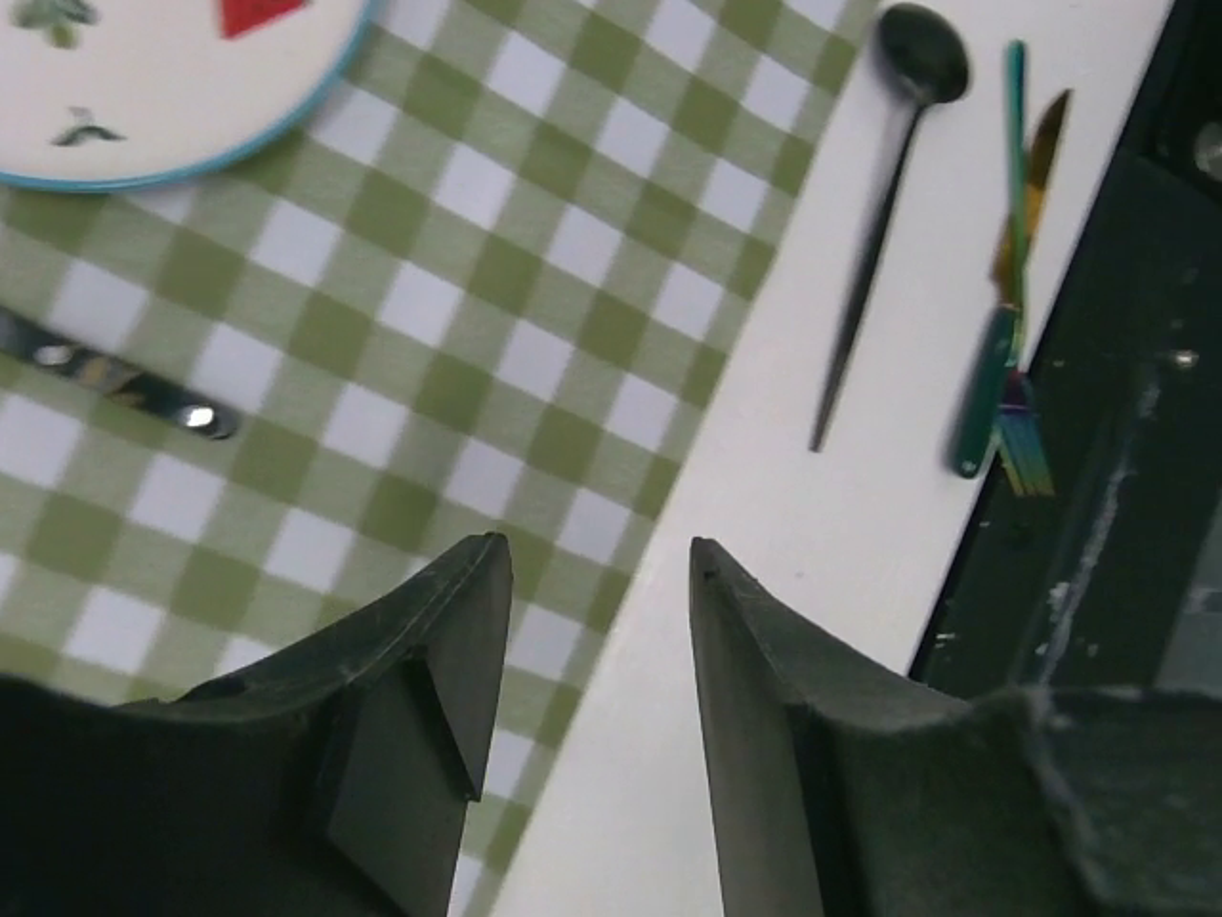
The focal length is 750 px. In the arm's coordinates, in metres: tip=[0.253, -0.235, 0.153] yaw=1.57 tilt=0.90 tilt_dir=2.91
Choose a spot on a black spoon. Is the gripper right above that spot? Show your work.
Black spoon: at (923, 48)
Going straight down, the gripper lands at: (506, 499)
Offset right in the image ≈ 0.175 m
Offset up in the image ≈ 0.193 m
Image right, in the arm's axes = (cos(yaw), sin(yaw)) = (cos(1.57), sin(1.57)) = (0.001, 1.000)
Image up, in the arm's axes = (-sin(yaw), cos(yaw)) = (-1.000, 0.001)
Move = offset right × image right + offset up × image up = 0.175 × (0.001, 1.000) + 0.193 × (-1.000, 0.001) = (-0.193, 0.175) m
Goal = tip + move = (0.253, -0.235) + (-0.193, 0.175) = (0.060, -0.060) m
Distance to move = √((-0.193)² + 0.175²) = 0.261 m
Lined up (within 0.02 m)? 0.261 ≥ 0.02, so no
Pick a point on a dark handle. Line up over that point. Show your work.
Dark handle: at (867, 266)
Going straight down, the gripper lands at: (506, 499)
Offset right in the image ≈ 0.157 m
Offset up in the image ≈ 0.101 m
Image right, in the arm's axes = (cos(yaw), sin(yaw)) = (cos(1.57), sin(1.57)) = (0.001, 1.000)
Image up, in the arm's axes = (-sin(yaw), cos(yaw)) = (-1.000, 0.001)
Move = offset right × image right + offset up × image up = 0.157 × (0.001, 1.000) + 0.101 × (-1.000, 0.001) = (-0.101, 0.157) m
Goal = tip + move = (0.253, -0.235) + (-0.101, 0.157) = (0.152, -0.078) m
Distance to move = √((-0.101)² + 0.157²) = 0.187 m
Lined up before moving (within 0.02 m)? 0.187 ≥ 0.02, so no
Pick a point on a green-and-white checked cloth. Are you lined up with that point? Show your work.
Green-and-white checked cloth: at (464, 300)
Going straight down, the gripper lands at: (506, 499)
Offset right in the image ≈ -0.016 m
Offset up in the image ≈ 0.076 m
Image right, in the arm's axes = (cos(yaw), sin(yaw)) = (cos(1.57), sin(1.57)) = (0.001, 1.000)
Image up, in the arm's axes = (-sin(yaw), cos(yaw)) = (-1.000, 0.001)
Move = offset right × image right + offset up × image up = -0.016 × (0.001, 1.000) + 0.076 × (-1.000, 0.001) = (-0.076, -0.016) m
Goal = tip + move = (0.253, -0.235) + (-0.076, -0.016) = (0.177, -0.251) m
Distance to move = √((-0.076)² + (-0.016)²) = 0.078 m
Lined up (within 0.02 m)? 0.078 ≥ 0.02, so no
